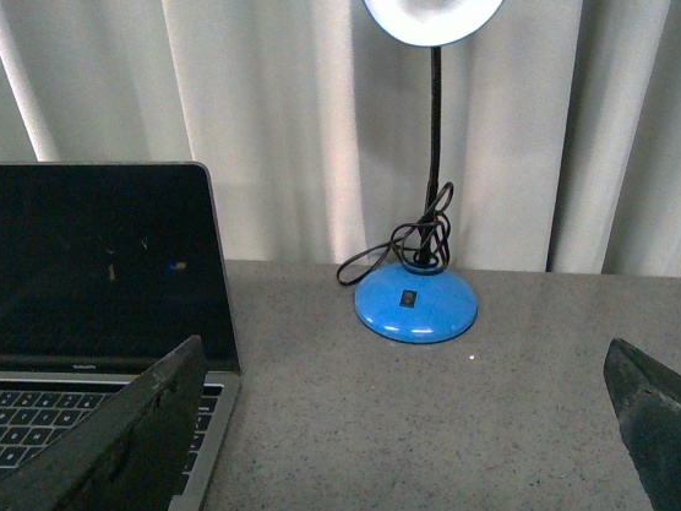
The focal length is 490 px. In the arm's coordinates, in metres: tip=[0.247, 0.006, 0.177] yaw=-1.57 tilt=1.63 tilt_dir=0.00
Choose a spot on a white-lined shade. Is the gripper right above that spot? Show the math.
White-lined shade: pixel (434, 20)
Going straight down, the gripper lands: below the image
Gap right in the image ≈ 0.054 m
Gap up in the image ≈ 0.339 m
Image right, in the arm's axes = (cos(yaw), sin(yaw)) = (cos(-1.57), sin(-1.57)) = (0.001, -1.000)
Image up, in the arm's axes = (-sin(yaw), cos(yaw)) = (1.000, 0.001)
Move = gap right × image right + gap up × image up = 0.054 × (0.001, -1.000) + 0.339 × (1.000, 0.001) = (0.339, -0.054) m
Target = tip + move = (0.247, 0.006) + (0.339, -0.054) = (0.586, -0.048) m
Length of the move = √(0.339² + (-0.054)²) = 0.343 m
Lined up (within 0.02 m)? 0.343 ≥ 0.02, so no
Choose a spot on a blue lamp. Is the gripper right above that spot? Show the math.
Blue lamp: pixel (417, 302)
Going straight down, the gripper lands: below the image
Gap right in the image ≈ 0.050 m
Gap up in the image ≈ 0.359 m
Image right, in the arm's axes = (cos(yaw), sin(yaw)) = (cos(-1.57), sin(-1.57)) = (0.001, -1.000)
Image up, in the arm's axes = (-sin(yaw), cos(yaw)) = (1.000, 0.001)
Move = gap right × image right + gap up × image up = 0.050 × (0.001, -1.000) + 0.359 × (1.000, 0.001) = (0.359, -0.050) m
Target = tip + move = (0.247, 0.006) + (0.359, -0.050) = (0.606, -0.044) m
Length of the move = √(0.359² + (-0.050)²) = 0.362 m
Lined up (within 0.02 m)? 0.362 ≥ 0.02, so no
